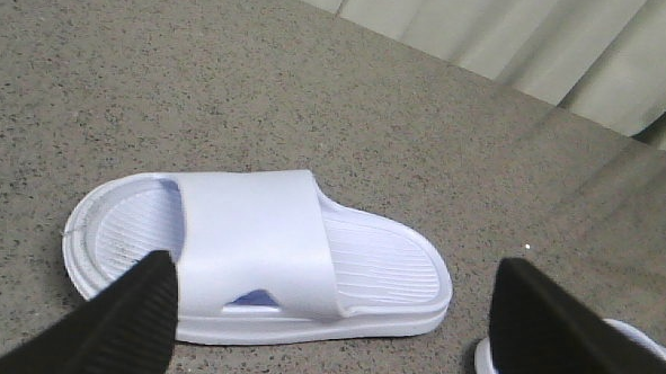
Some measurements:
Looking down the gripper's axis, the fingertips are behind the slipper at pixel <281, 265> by 14 centimeters.
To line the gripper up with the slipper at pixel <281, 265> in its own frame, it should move 3 centimeters to the left and 9 centimeters down.
